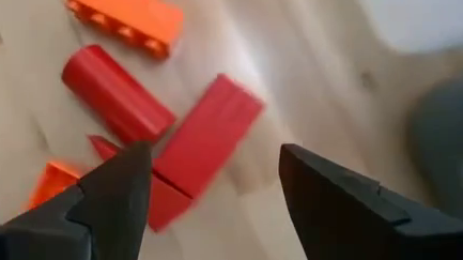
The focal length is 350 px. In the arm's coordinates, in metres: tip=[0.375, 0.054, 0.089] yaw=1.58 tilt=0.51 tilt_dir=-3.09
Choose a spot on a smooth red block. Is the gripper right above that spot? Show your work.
Smooth red block: at (138, 119)
Going straight down, the gripper lands at: (211, 151)
Error right in the picture ~ -0.037 m
Error up in the picture ~ 0.016 m
Picture right, in the arm's axes = (cos(yaw), sin(yaw)) = (cos(1.58), sin(1.58)) = (-0.009, 1.000)
Picture up, in the arm's axes = (-sin(yaw), cos(yaw)) = (-1.000, -0.009)
Move = error right * picture right + error up * picture up = -0.037 * (-0.009, 1.000) + 0.016 * (-1.000, -0.009) = (-0.016, -0.037) m
Target = tip + move = (0.375, 0.054) + (-0.016, -0.037) = (0.359, 0.017) m
Distance to move = sqrt((-0.016)**2 + (-0.037)**2) = 0.040 m
Lined up (within 0.02 m)? 0.040 >= 0.02, so no
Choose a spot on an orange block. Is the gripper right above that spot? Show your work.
Orange block: at (105, 2)
Going straight down, the gripper lands at: (211, 151)
Error right in the picture ~ -0.054 m
Error up in the picture ~ 0.077 m
Picture right, in the arm's axes = (cos(yaw), sin(yaw)) = (cos(1.58), sin(1.58)) = (-0.009, 1.000)
Picture up, in the arm's axes = (-sin(yaw), cos(yaw)) = (-1.000, -0.009)
Move = error right * picture right + error up * picture up = -0.054 * (-0.009, 1.000) + 0.077 * (-1.000, -0.009) = (-0.077, -0.055) m
Target = tip + move = (0.375, 0.054) + (-0.077, -0.055) = (0.298, -0.001) m
Distance to move = sqrt((-0.077)**2 + (-0.055)**2) = 0.095 m
Lined up (within 0.02 m)? 0.095 >= 0.02, so no
